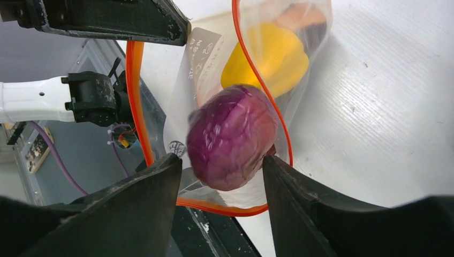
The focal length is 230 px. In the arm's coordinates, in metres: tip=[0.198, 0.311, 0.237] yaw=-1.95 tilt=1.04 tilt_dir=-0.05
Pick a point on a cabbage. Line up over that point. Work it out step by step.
Cabbage: pixel (232, 134)
Going straight down, the gripper lands at: (221, 155)
Offset right in the image ≈ 0.022 m
Offset up in the image ≈ 0.013 m
Image right, in the arm's axes = (cos(yaw), sin(yaw)) = (cos(-1.95), sin(-1.95)) = (-0.370, -0.929)
Image up, in the arm's axes = (-sin(yaw), cos(yaw)) = (0.929, -0.370)
Move = offset right * image right + offset up * image up = 0.022 * (-0.370, -0.929) + 0.013 * (0.929, -0.370) = (0.004, -0.025) m
Goal = tip + move = (0.198, 0.311) + (0.004, -0.025) = (0.202, 0.286) m
Length of the move = sqrt(0.004^2 + (-0.025)^2) = 0.025 m
Lined up already (within 0.02 m)? 0.025 >= 0.02, so no
